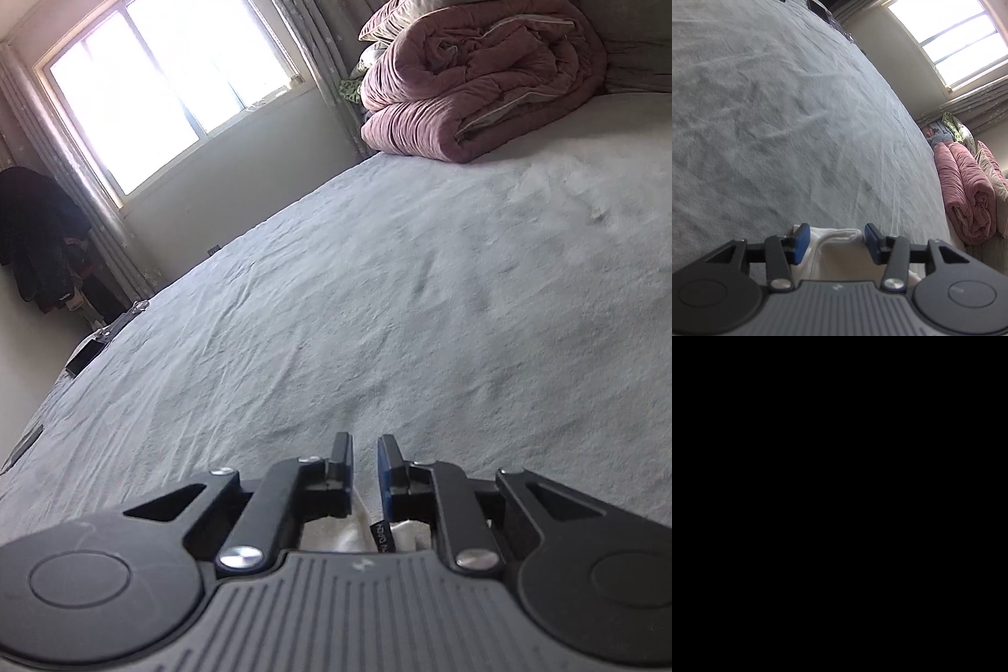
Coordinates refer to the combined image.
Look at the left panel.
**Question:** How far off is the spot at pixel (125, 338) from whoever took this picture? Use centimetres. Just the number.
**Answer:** 108.9

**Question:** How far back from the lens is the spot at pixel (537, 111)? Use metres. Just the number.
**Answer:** 0.642

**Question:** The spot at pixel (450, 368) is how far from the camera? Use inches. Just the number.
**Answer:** 10.8

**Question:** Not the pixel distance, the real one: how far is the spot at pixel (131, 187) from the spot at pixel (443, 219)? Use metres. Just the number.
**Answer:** 2.484

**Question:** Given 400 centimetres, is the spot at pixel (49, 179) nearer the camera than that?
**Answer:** yep

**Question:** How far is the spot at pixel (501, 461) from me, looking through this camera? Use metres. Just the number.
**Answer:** 0.193

